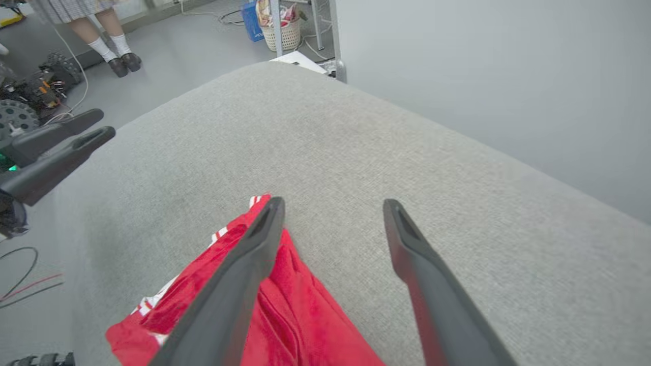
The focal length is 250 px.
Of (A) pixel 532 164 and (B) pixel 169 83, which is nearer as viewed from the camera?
(A) pixel 532 164

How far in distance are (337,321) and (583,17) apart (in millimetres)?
471

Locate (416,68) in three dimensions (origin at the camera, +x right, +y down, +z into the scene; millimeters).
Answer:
(211, -256, 568)

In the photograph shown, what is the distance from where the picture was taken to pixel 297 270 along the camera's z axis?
214mm

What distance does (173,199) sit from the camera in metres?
0.32

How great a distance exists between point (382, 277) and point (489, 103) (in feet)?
1.43

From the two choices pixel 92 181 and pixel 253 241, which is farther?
pixel 92 181

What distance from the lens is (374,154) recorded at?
320 millimetres

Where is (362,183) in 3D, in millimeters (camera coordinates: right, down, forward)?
(45, 3, 289)

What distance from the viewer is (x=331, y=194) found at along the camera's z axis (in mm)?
284

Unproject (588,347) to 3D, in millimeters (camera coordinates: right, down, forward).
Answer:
(190, 120, 166)

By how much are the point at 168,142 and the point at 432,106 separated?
0.56 metres

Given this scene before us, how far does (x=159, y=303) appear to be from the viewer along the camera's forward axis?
0.19 m

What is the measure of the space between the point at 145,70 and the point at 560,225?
266.7cm

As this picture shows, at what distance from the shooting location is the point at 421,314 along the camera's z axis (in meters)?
0.07

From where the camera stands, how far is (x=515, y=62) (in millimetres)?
400

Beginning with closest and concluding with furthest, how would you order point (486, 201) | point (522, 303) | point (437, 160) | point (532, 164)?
1. point (522, 303)
2. point (486, 201)
3. point (437, 160)
4. point (532, 164)

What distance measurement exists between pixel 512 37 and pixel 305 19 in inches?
55.67

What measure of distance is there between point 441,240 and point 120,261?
0.35 metres

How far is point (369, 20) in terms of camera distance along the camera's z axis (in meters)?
0.60

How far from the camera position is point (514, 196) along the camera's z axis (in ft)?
0.85

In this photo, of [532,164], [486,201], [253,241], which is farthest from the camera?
[532,164]
